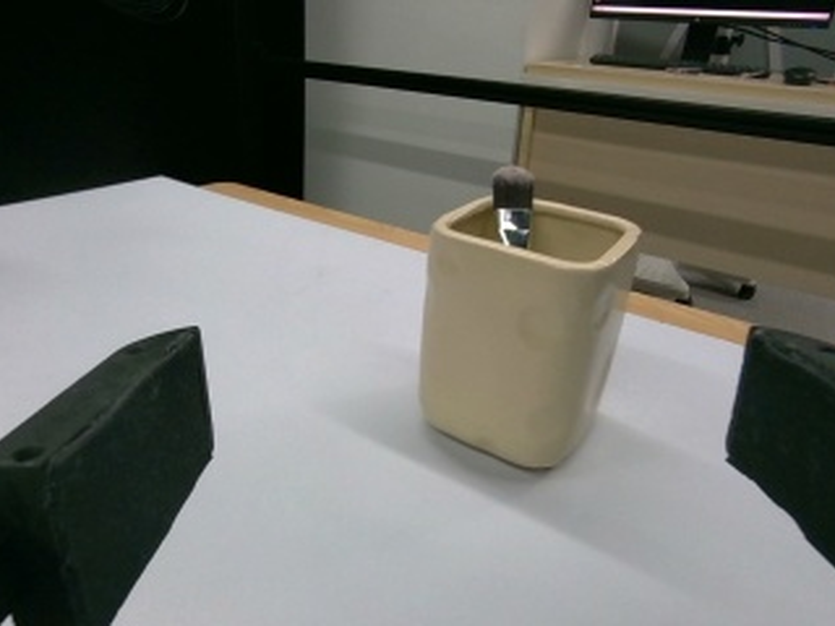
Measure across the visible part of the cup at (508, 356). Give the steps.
Actual size ~ 12.7 cm
Endpoints: (488, 450), (543, 201)
Size in pixels = sqrt((543 - 488)**2 + (450 - 201)**2) = 255 px
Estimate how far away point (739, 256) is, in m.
1.324
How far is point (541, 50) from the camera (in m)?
1.447
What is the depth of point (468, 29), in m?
1.426
